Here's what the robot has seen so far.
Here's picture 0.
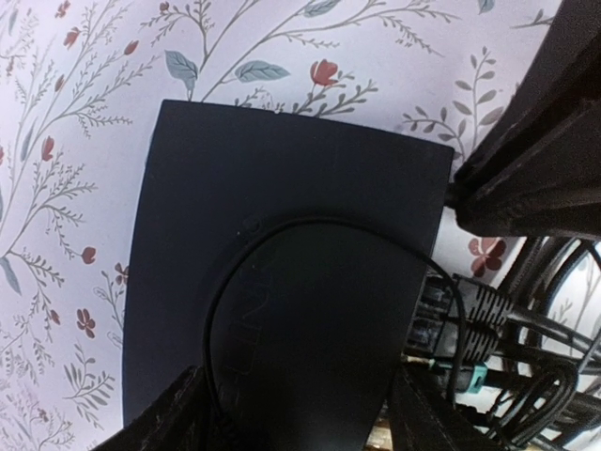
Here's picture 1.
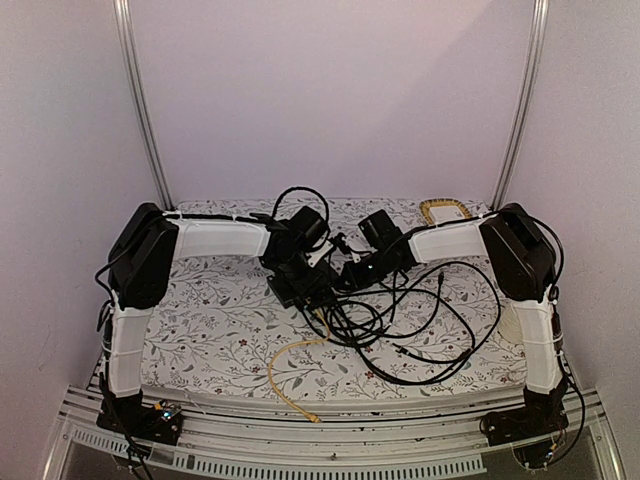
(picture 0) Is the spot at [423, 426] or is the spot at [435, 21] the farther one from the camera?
spot at [435, 21]
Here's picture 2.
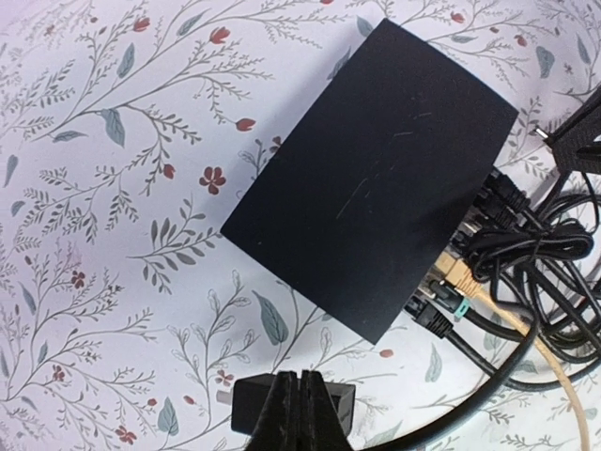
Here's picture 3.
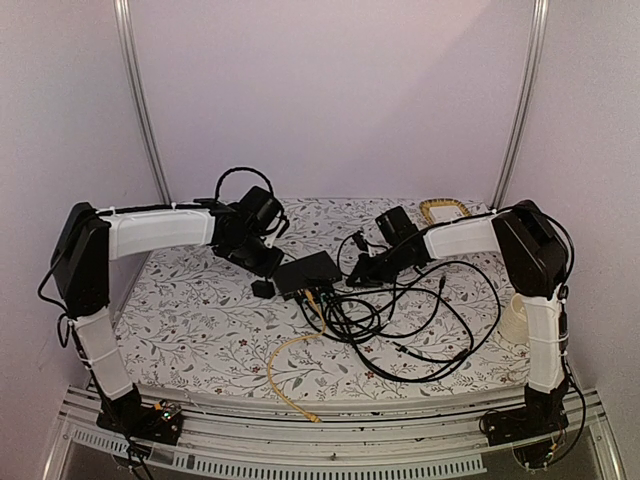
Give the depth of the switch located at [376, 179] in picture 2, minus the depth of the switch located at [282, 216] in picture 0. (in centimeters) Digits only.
6.3
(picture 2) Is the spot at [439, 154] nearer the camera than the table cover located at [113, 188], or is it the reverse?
spot at [439, 154]
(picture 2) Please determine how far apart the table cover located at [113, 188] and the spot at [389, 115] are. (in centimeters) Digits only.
18.2
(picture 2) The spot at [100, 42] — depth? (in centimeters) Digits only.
20.4
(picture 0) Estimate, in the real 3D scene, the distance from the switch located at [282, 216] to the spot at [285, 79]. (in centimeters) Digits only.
6.2
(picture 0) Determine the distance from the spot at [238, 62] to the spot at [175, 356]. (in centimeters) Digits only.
11.9
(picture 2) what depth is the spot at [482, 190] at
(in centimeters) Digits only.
15.8
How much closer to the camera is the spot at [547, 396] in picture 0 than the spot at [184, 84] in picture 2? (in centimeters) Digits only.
11.8
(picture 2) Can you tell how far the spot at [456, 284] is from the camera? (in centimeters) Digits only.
15.6
